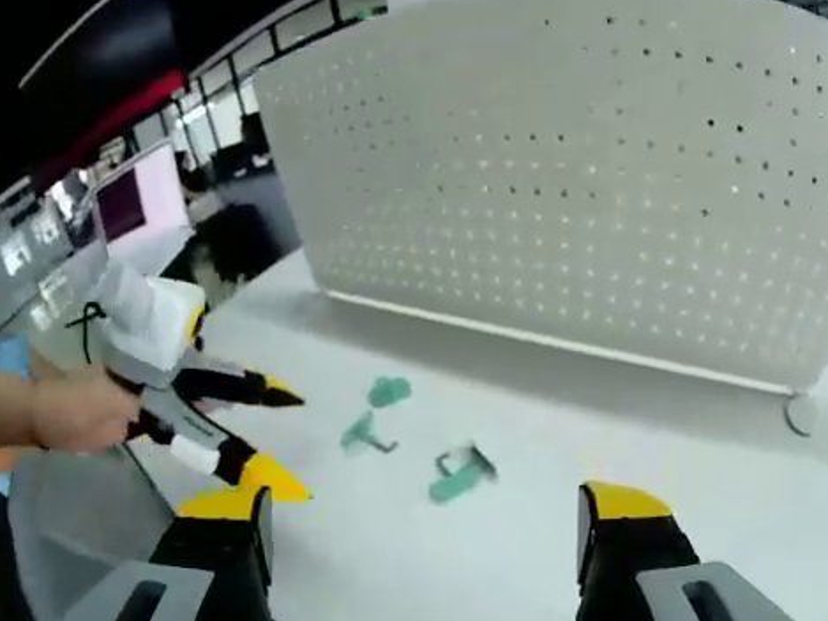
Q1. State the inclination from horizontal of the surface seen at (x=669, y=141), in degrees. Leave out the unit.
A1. 90

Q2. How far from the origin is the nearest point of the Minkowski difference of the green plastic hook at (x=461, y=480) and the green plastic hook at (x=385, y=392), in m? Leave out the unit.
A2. 0.088

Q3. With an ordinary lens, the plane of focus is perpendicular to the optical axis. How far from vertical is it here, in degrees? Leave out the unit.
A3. 33

